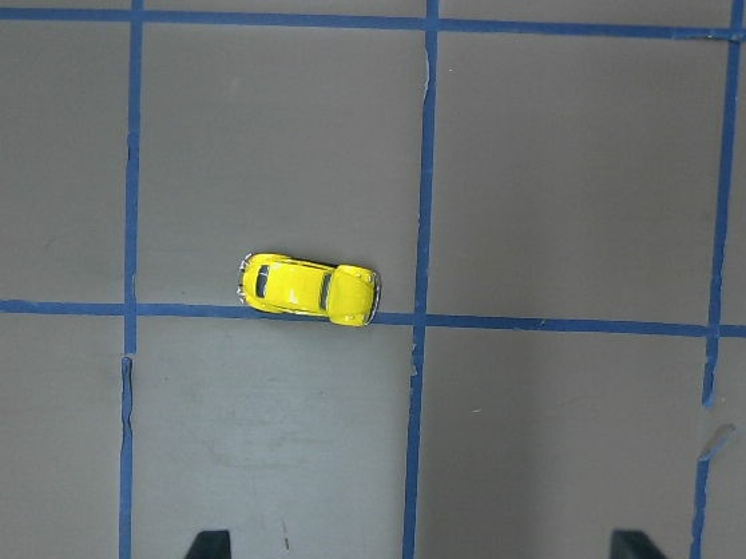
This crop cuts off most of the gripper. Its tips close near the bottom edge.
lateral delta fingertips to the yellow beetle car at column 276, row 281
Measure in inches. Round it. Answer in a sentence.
The sideways correction needed to align the end effector with the yellow beetle car at column 276, row 281 is 3 inches to the left.
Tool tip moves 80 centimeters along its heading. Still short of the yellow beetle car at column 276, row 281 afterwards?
no
